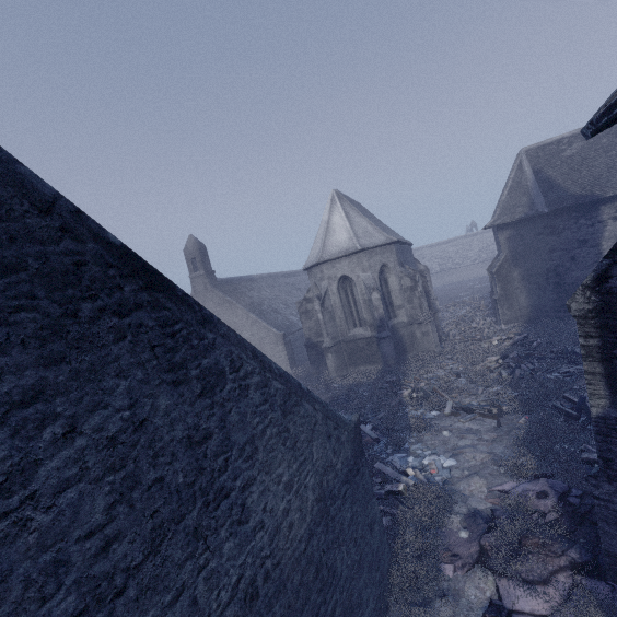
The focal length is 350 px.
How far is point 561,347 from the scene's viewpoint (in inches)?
686

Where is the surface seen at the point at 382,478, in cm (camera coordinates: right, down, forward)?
(201, 466, 961)

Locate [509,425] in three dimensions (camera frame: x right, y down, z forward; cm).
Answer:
(667, 389, 1182)

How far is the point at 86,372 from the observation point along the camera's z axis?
106 inches

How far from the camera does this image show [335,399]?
17.9 m

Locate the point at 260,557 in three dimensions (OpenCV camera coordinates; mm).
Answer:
(-545, 2831, 3952)

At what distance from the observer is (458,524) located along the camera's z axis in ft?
26.3

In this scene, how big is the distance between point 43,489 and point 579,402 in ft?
45.1

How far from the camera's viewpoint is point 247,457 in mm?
4081

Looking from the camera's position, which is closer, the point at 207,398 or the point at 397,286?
the point at 207,398

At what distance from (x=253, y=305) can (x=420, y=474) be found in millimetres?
22770

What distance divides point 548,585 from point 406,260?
22269 millimetres

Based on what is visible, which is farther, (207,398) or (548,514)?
(548,514)

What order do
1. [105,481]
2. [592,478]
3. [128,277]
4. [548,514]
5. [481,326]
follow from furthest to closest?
[481,326]
[548,514]
[592,478]
[128,277]
[105,481]

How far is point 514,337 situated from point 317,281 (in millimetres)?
11995

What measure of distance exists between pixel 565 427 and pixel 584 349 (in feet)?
22.0

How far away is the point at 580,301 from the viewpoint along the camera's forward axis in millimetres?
5016

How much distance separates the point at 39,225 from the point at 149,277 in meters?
0.98

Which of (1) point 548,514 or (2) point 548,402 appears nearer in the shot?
(1) point 548,514

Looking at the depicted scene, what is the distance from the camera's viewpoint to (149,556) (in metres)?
2.82

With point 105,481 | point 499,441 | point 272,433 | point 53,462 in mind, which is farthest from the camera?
point 499,441

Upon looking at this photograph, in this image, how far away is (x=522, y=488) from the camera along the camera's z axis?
8359 mm

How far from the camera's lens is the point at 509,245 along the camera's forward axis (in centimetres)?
2442
